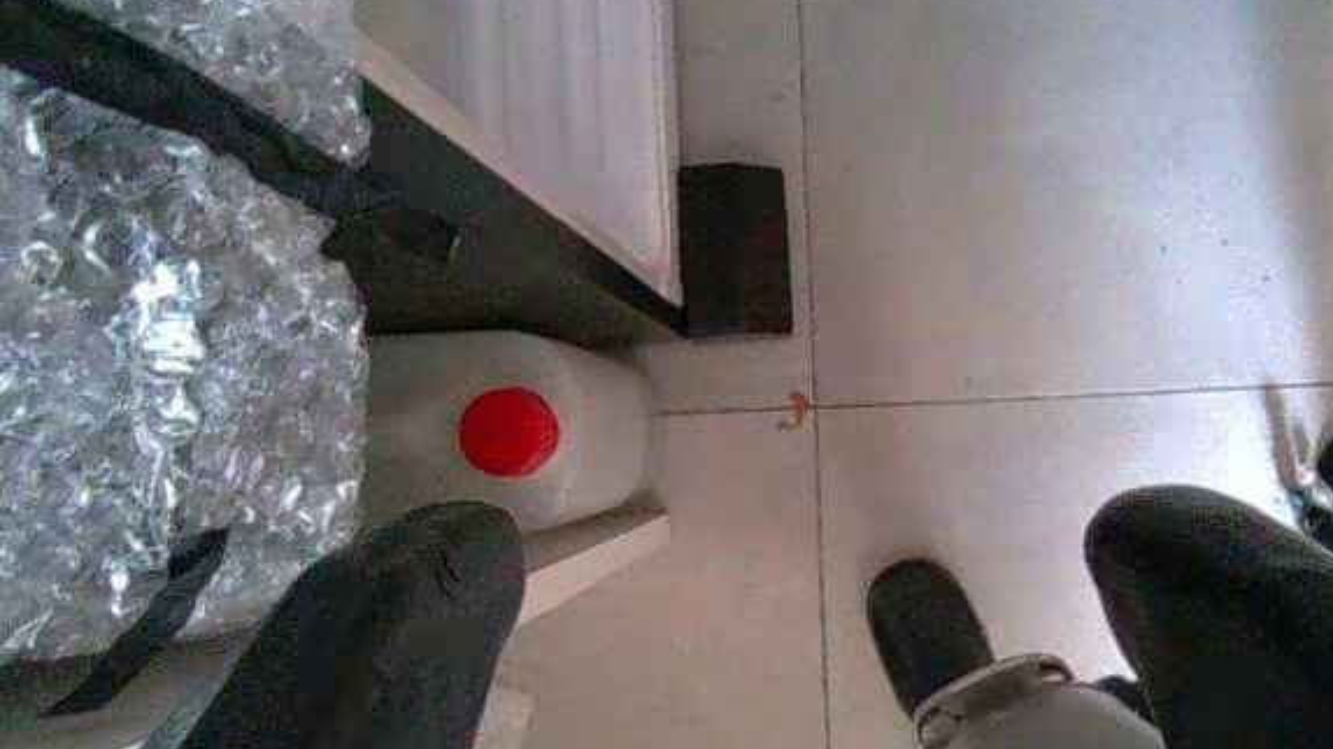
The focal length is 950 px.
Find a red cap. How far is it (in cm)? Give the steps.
Position in the image: (505, 431)
Edges: (459, 432), (561, 432)
Size in the image = 561 − 459 = 102 px
Real size ≈ 4.9 cm
Depth = focal length × real size ÷ size in the image = 950 × 4.9 ÷ 102 = 45.6 cm
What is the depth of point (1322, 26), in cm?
61.0
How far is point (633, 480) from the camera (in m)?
0.603
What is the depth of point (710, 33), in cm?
65.0
